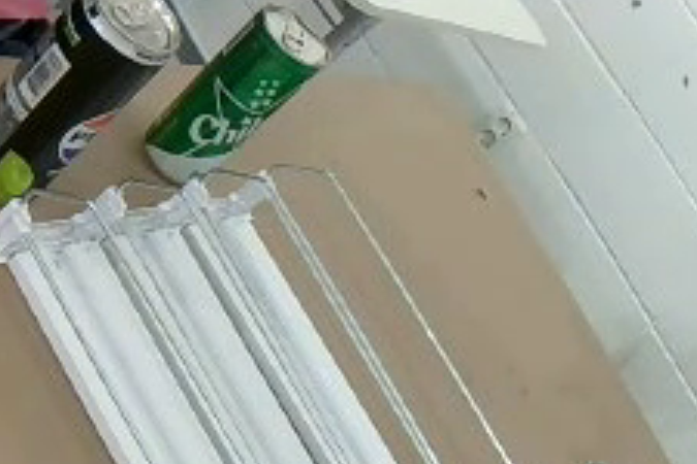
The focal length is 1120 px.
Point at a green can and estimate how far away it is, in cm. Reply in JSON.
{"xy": [274, 54], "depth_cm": 64.5}
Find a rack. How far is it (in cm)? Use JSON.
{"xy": [267, 440], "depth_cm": 65.4}
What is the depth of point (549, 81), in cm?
203.7
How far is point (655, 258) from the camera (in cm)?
199.5
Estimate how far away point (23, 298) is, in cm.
57.7
